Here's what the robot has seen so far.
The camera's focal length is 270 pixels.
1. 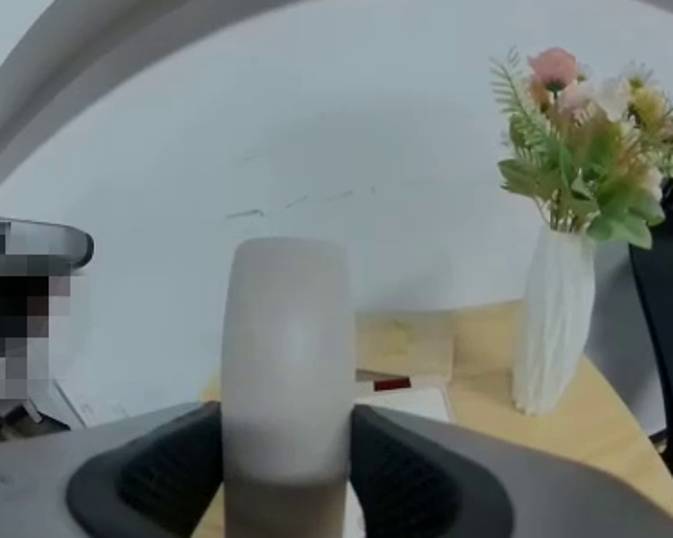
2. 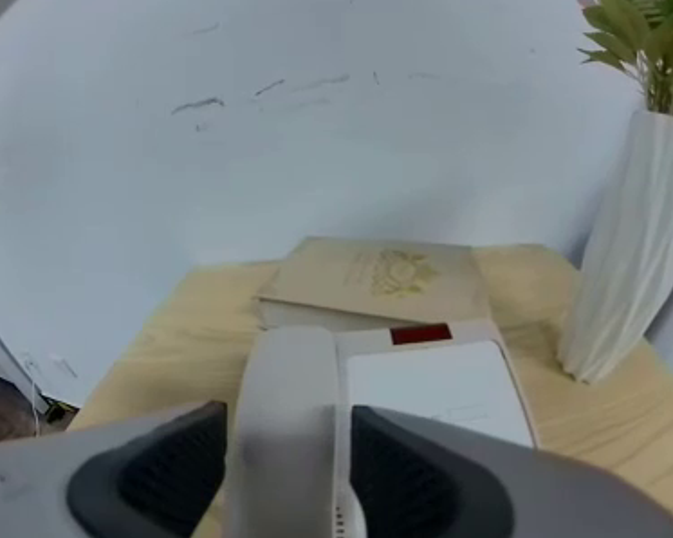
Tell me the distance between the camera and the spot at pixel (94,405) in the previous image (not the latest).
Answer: 0.827 m
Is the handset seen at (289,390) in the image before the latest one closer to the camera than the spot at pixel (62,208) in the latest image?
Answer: yes
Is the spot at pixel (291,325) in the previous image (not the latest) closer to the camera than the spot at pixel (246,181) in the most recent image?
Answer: yes
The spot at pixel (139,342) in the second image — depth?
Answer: 0.284 m
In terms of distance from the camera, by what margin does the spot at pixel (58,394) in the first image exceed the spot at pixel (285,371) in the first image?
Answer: 0.726 m
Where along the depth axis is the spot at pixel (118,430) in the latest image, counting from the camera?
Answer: 0.055 m
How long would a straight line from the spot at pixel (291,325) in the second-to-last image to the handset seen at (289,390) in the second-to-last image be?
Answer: 0.024 m
